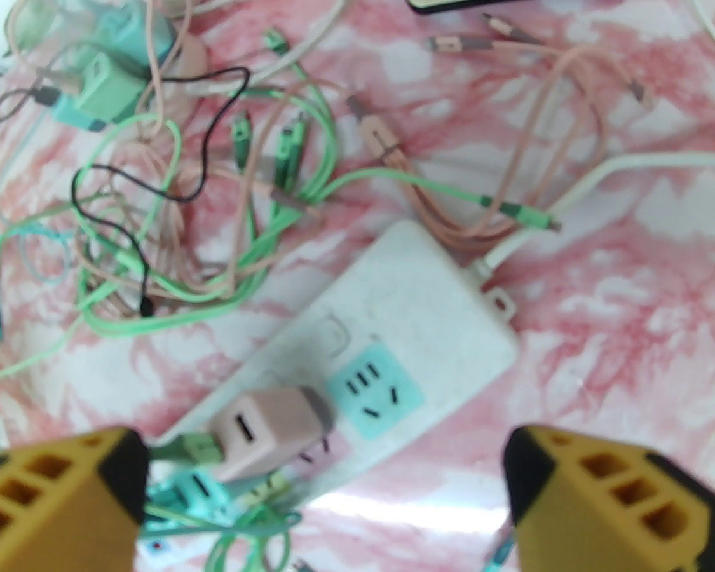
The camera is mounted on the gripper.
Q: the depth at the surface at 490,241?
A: Seen from the camera, the surface at 490,241 lies at a depth of 19.3 cm.
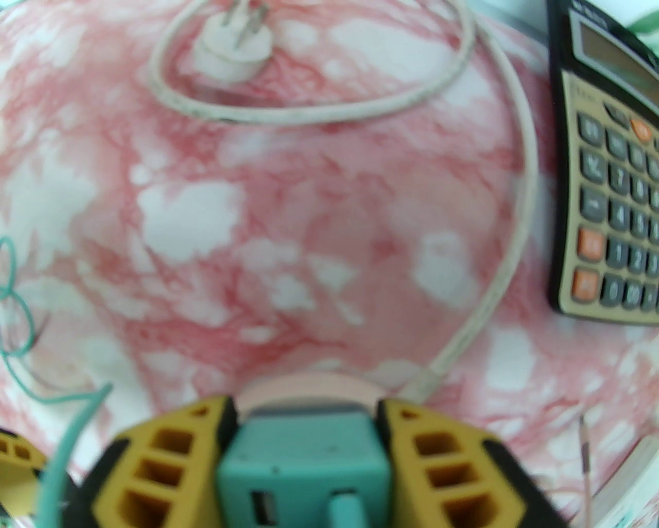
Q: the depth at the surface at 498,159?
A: Seen from the camera, the surface at 498,159 lies at a depth of 13.8 cm.
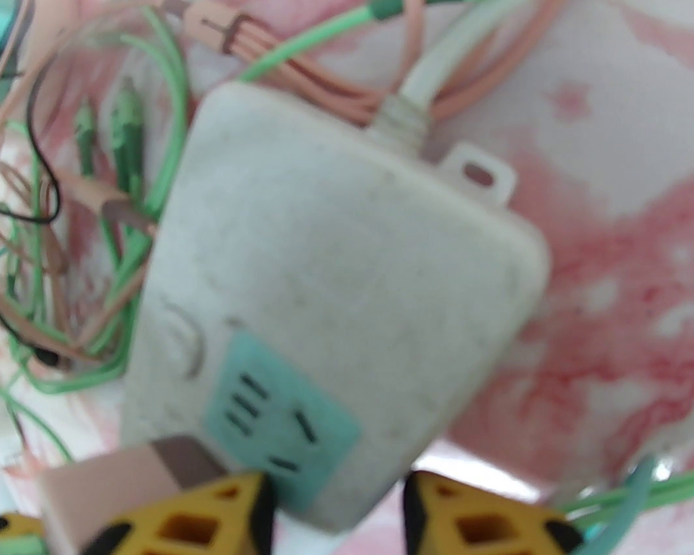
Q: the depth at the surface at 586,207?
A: Seen from the camera, the surface at 586,207 lies at a depth of 8.0 cm.
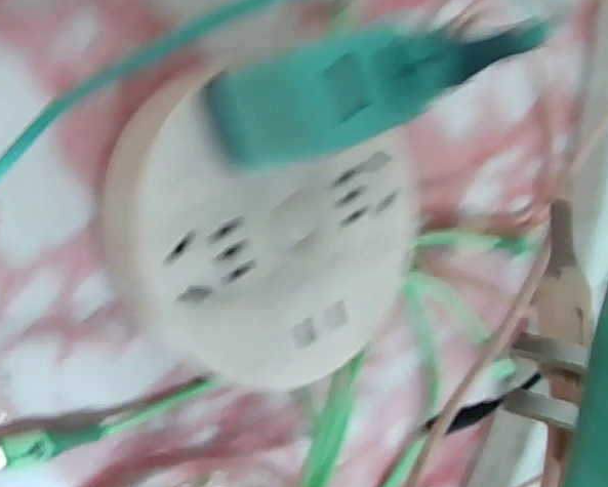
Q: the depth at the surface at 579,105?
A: Seen from the camera, the surface at 579,105 lies at a depth of 34.9 cm.
